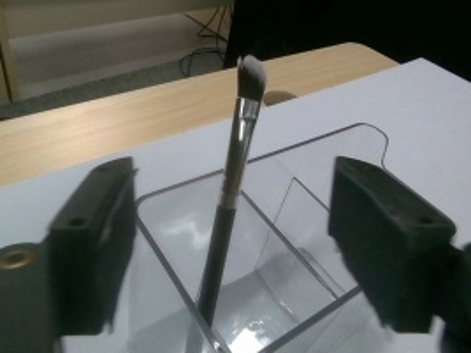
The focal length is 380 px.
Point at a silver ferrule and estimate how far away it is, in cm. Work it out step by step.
Location: (246, 106)
Endpoints: (223, 207), (249, 99)
Size in the image = sqrt((249 - 223)**2 + (207 - 99)**2) = 111 px
Physical size ~ 3.9 cm
Distance = focal length * physical size / size in the image = 380 * 3.9 / 111 = 13.4 cm
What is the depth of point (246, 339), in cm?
19.8
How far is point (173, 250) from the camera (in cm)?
14.3
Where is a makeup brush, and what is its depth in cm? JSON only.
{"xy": [252, 78], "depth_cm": 13.1}
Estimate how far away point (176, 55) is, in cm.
190.5
